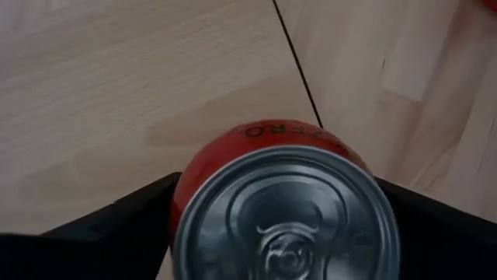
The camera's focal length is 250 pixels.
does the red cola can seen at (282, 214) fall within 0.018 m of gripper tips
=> No.
